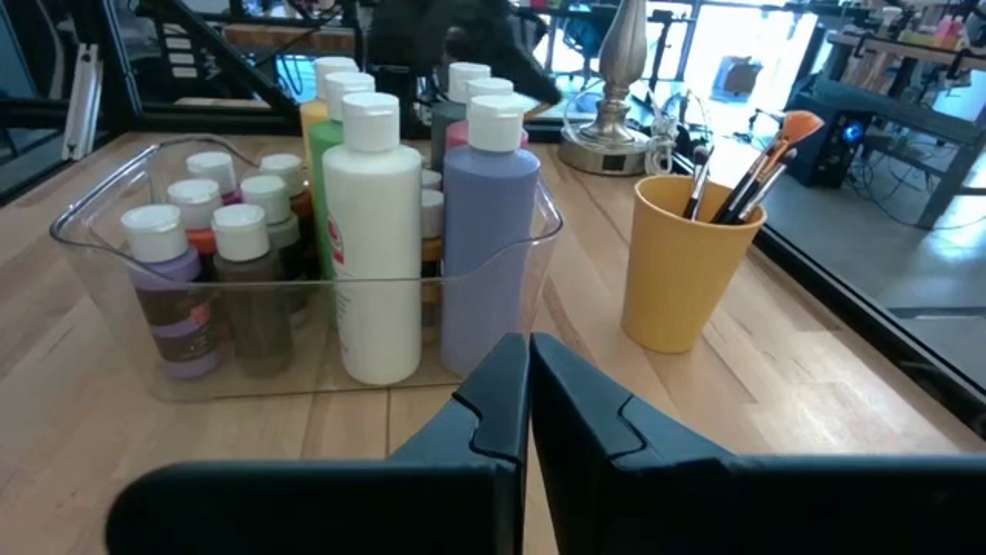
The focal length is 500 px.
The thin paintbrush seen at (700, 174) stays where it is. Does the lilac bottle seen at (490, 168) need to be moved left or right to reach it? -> Right
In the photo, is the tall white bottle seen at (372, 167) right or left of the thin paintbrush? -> Left
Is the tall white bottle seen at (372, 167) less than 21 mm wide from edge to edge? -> No
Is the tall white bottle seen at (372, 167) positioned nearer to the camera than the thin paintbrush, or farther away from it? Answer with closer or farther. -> Closer
